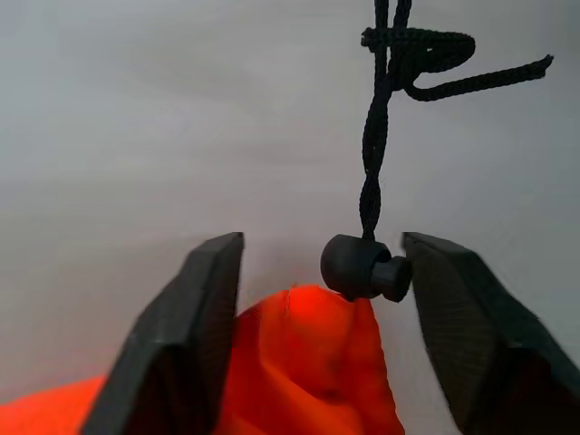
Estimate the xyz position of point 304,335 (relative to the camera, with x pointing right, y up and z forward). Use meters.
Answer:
(0.004, -0.030, 0.091)

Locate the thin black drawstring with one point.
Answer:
[380, 119]

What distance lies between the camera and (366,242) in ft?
0.293

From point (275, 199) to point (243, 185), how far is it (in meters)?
0.013

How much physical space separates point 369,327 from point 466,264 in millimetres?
33

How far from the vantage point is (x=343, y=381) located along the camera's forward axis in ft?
0.306

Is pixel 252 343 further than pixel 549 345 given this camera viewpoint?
Yes

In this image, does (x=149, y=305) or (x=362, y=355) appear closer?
(x=149, y=305)

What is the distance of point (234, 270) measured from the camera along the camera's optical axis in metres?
0.095

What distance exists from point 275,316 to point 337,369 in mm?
21

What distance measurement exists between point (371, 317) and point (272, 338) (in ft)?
0.093

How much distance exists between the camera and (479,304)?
0.068m

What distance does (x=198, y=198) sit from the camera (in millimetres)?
118

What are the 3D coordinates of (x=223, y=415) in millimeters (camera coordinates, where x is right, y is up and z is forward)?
(-14, -41, 74)

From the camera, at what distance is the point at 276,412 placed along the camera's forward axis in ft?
0.265

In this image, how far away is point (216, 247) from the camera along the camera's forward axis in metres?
0.086

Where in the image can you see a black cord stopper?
[362,269]

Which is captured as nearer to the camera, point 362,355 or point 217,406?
point 217,406

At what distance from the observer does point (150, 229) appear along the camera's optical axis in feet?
0.361
